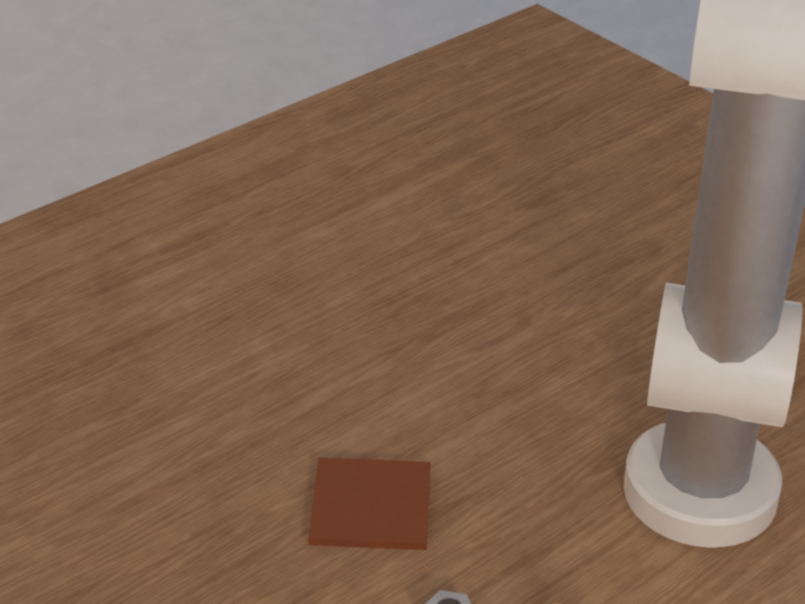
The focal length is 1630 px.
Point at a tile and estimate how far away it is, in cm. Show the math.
Position in the image: (371, 503)
Edge pixels: (312, 501), (428, 506)
Size in pixels = sqrt((428 - 312)**2 + (506 - 501)**2) = 116 px
Physical size ~ 10.5 cm
Distance from the camera = focal length * physical size / size in pixels = 1630 * 10.5 / 116 = 147.5 cm
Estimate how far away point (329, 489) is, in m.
1.482
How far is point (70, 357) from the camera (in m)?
1.640
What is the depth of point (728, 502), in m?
1.438
